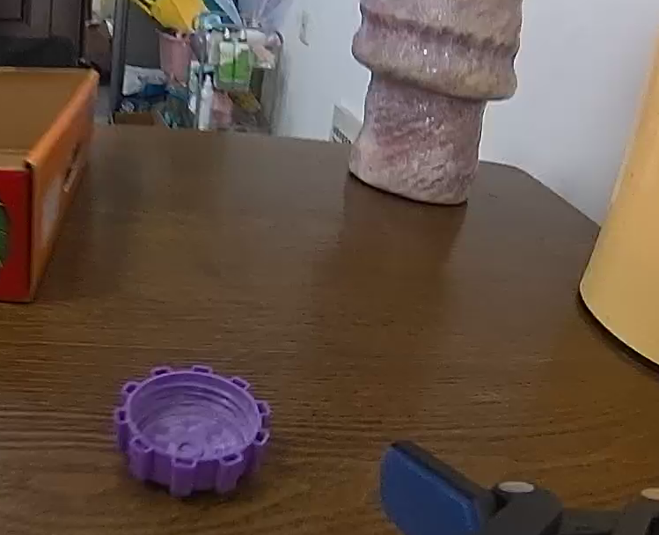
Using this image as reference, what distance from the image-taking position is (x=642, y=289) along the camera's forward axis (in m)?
0.365

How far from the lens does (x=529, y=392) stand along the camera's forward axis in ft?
1.029

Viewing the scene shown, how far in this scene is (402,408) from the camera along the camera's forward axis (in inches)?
11.09

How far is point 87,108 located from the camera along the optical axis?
392mm

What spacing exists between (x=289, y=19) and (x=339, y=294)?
1772 millimetres

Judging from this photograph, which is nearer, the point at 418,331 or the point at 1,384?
the point at 1,384

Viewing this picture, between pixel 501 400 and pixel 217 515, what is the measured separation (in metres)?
0.154

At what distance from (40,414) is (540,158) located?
0.705 metres

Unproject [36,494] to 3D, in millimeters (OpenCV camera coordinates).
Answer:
(-95, 77, 193)

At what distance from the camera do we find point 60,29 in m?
4.140

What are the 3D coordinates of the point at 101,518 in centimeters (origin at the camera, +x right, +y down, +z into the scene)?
(-7.1, 8.2, 19.2)

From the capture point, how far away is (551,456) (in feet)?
0.889

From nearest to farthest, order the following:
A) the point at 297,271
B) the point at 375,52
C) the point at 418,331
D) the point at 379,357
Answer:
the point at 379,357 → the point at 418,331 → the point at 297,271 → the point at 375,52

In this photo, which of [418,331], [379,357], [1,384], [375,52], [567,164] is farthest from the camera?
[567,164]

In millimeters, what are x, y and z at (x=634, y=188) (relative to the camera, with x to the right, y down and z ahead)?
(191, -49, 373)

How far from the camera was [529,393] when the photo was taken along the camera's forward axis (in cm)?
31.2

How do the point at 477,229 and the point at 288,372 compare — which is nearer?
the point at 288,372

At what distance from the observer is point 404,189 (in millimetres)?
523

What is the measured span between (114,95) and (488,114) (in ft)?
7.409

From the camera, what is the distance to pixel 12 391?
0.769 feet

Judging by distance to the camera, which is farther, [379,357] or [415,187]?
[415,187]

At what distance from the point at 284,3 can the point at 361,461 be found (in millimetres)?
2003

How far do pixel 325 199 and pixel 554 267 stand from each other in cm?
17.9
